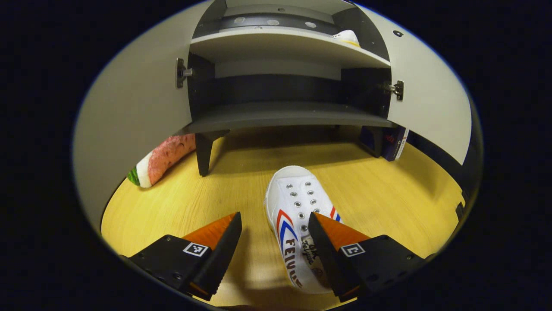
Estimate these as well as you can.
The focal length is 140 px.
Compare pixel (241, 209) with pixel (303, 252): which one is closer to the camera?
Pixel (303, 252).
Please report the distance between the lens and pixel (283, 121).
0.225 metres.
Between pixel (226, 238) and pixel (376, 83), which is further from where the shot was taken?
Pixel (376, 83).
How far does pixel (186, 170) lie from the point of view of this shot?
0.278 metres.
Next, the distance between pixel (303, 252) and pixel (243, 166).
0.234 metres.
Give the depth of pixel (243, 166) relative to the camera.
0.300 metres.
